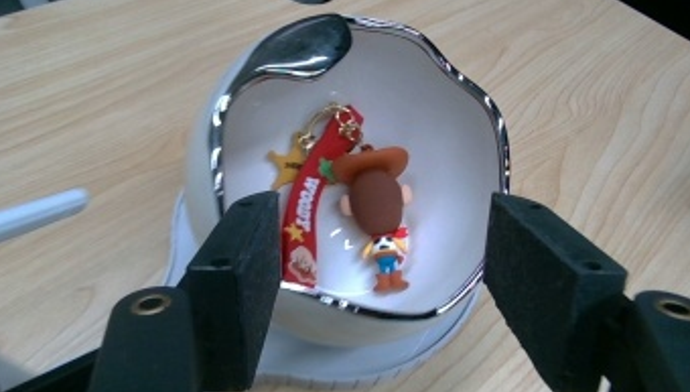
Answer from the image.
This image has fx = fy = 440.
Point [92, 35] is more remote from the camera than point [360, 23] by 133 millimeters.
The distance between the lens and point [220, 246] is 79 millimeters.
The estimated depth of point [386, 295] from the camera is 205 millimeters.
